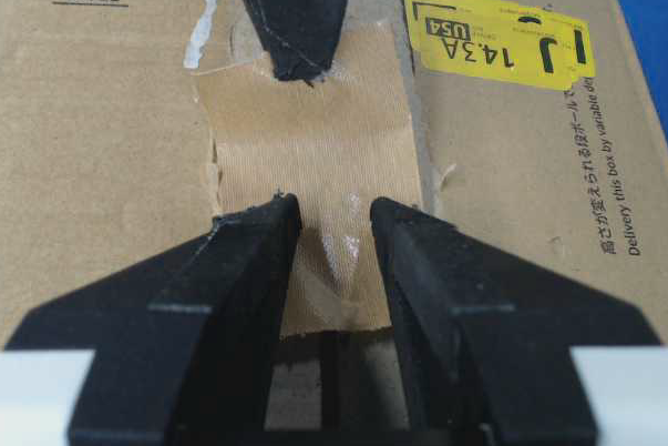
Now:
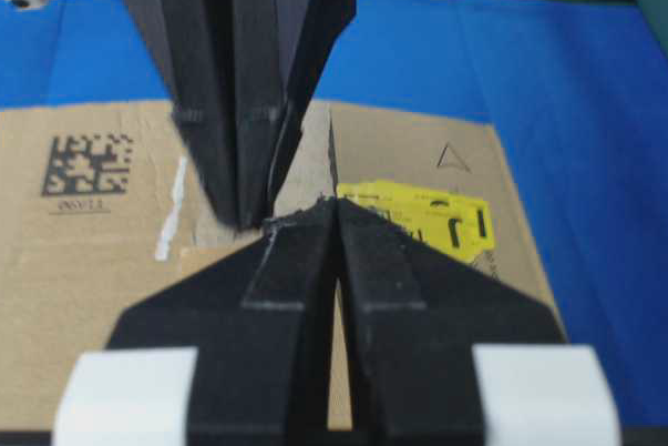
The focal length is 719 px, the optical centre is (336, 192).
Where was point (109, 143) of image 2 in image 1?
out of view
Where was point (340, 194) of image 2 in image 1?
[409, 4]
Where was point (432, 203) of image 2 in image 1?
[520, 19]
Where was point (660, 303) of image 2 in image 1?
out of view
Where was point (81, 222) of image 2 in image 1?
[92, 15]
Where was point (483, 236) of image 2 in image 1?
[581, 62]
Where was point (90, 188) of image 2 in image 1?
out of view
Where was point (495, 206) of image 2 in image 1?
[597, 28]
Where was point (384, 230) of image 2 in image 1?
on the gripper
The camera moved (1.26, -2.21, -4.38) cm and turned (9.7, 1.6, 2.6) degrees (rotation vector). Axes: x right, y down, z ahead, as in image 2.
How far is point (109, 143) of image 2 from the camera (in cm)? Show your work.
Same point in image 1: out of view, so can't triangulate
Depth ≈ 27.3 cm
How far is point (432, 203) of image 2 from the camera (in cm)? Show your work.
Same point in image 1: (520, 19)
Lens distortion: small
With the camera's turn undone = (520, 19) rotated by (-9.7, -1.6, -2.6) degrees = (489, 137)
Shift in y = 137 - 203 = -66 px
Pixels from centre = 137 - 192 = -55 px
Depth = (focal length * move down - pixels from centre * move ahead) / shift = (719 * (-2.21) - (-55) * (-4.38)) / (-66) = (-1588.99 - 240.9) / (-66) = -1829.89 / (-66) = 27.7 cm
